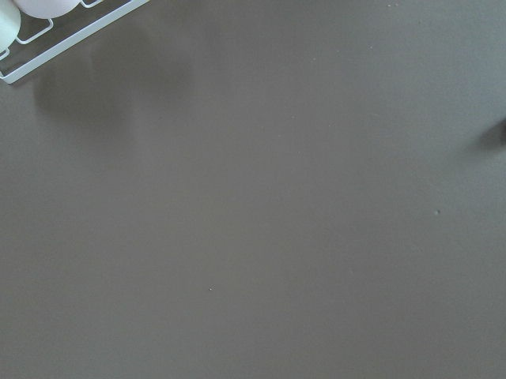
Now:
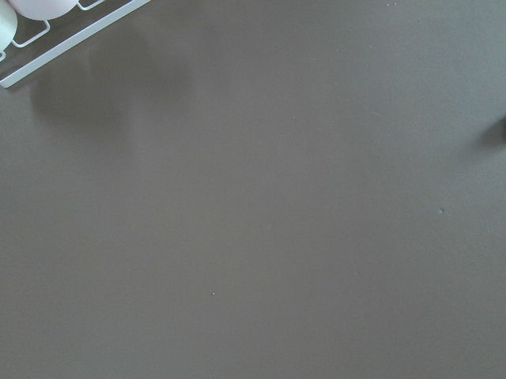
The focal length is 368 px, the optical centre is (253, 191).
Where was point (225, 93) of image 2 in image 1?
[225, 92]
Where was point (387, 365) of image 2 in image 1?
[379, 363]
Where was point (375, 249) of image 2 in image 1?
[370, 249]
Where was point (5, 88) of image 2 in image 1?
[9, 83]
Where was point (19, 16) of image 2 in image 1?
[23, 14]
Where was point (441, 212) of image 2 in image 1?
[437, 213]
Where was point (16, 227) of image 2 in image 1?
[18, 220]
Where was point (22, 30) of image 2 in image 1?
[26, 27]
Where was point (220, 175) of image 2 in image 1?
[219, 173]
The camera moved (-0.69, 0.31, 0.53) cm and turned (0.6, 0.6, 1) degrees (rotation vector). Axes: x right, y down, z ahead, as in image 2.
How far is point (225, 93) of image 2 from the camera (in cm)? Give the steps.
Same point in image 1: (225, 92)
Lens distortion: small
Without the rotation = (225, 92) rotated by (-0.6, -0.6, -1) degrees = (220, 97)
Parallax in x = 220 - 225 = -5 px, too small to triangulate
Depth ≈ 44.3 cm
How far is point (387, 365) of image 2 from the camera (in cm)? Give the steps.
Same point in image 1: (379, 363)
Lens distortion: small
Without the rotation = (379, 363) rotated by (-0.6, -0.6, -1) degrees = (378, 365)
Parallax in x = 378 - 387 = -9 px, too small to triangulate
Depth ≈ 40.1 cm
